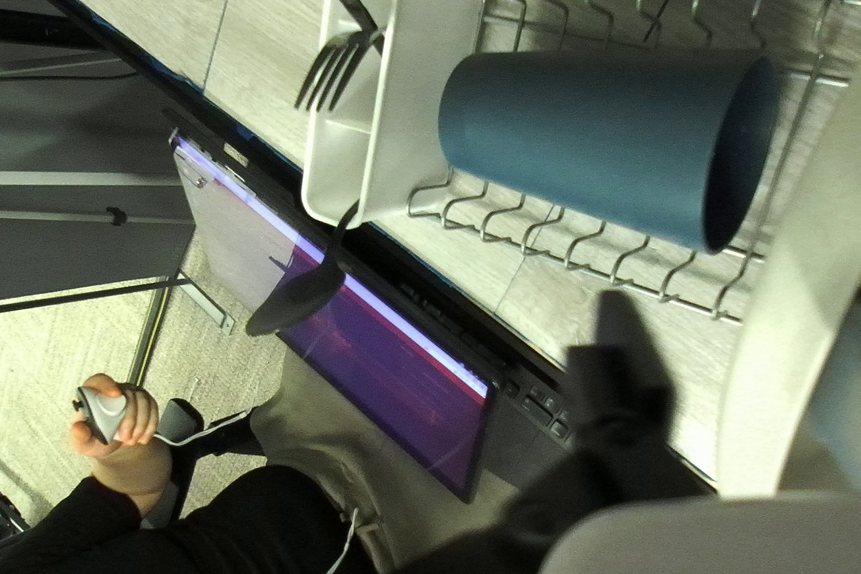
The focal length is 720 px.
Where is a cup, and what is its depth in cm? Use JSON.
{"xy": [628, 136], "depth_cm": 30.9}
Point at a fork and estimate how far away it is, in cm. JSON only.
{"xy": [338, 60], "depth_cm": 31.9}
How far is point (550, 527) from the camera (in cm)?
10.5
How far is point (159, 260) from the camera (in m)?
1.822
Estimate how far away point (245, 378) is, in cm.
196.6
